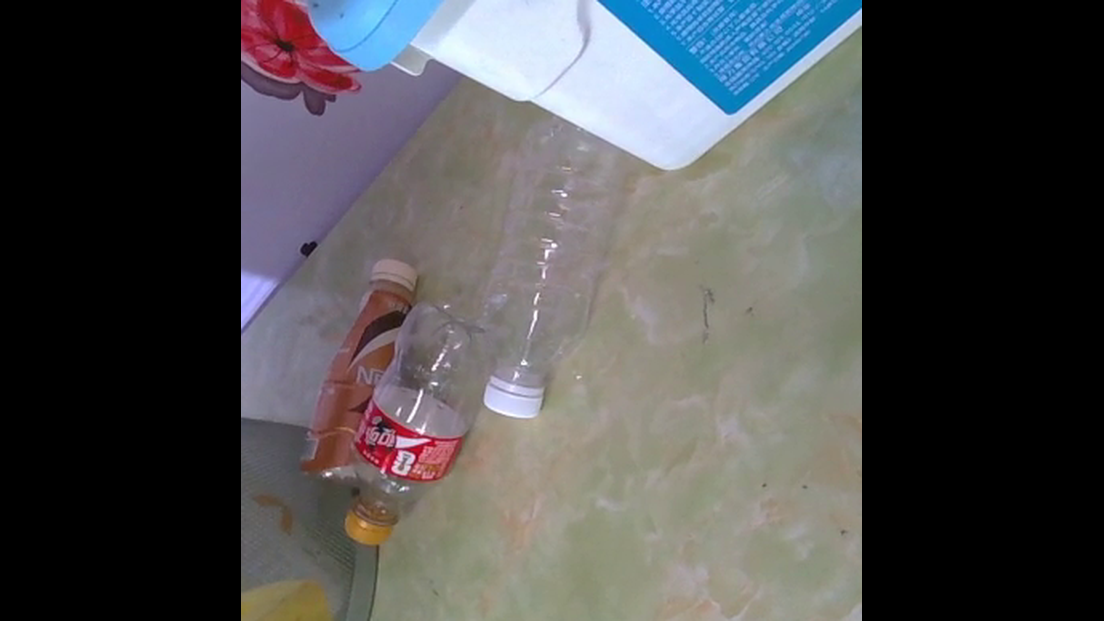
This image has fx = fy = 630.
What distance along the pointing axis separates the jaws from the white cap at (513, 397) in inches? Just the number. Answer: 9.1
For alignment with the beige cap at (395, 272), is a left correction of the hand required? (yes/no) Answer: Yes.
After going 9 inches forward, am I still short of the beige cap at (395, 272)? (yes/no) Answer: Yes.
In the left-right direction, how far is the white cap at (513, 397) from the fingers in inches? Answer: left: 1.9
